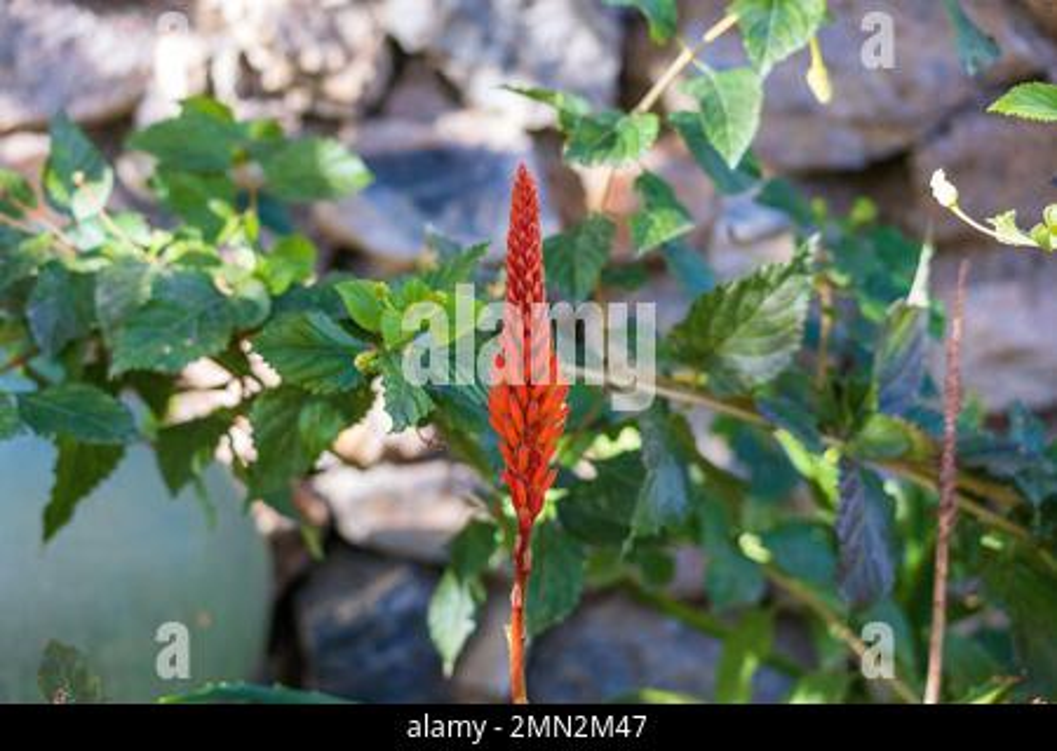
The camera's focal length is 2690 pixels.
Q: Guess how far the point at (1048, 475) is from the lens.
A: I'd estimate 1.86 meters.
Q: Guess how far the plant branch at (945, 491) is from the lens.
A: I'd estimate 1.69 meters.
Q: Guess how far the green leaf at (461, 592) is from the lens.
A: I'd estimate 2.06 meters.
Q: Guess how far the point at (583, 505) is from the lens.
A: I'd estimate 1.94 meters.
Q: Guess how far the point at (1018, 268) is from the lens.
A: I'd estimate 2.69 meters.
Q: Guess how far the point at (362, 576) is from the lens.
A: I'd estimate 2.79 meters.
Q: The green leaf at (461, 592) from the plant branch at (945, 491), distance?
A: Approximately 0.49 meters.
